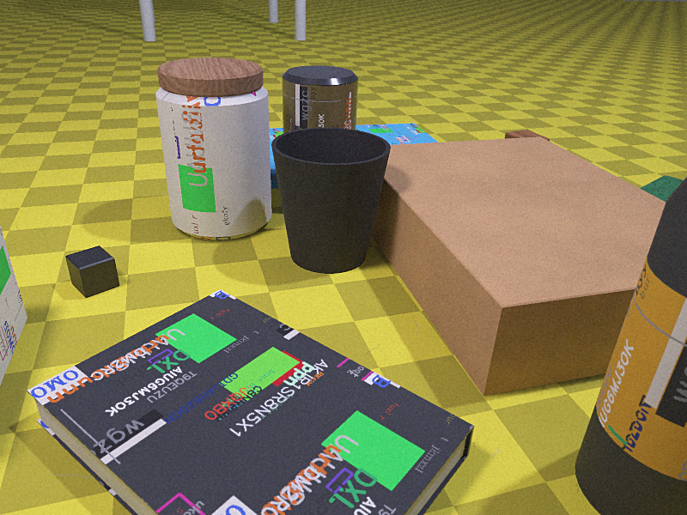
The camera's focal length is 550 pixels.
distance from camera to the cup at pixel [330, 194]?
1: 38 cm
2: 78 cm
1
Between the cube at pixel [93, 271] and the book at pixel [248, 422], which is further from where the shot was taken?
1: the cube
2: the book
1
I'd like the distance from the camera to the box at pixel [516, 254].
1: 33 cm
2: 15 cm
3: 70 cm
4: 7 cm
1
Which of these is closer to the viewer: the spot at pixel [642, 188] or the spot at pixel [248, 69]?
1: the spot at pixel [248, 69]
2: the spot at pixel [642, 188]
1
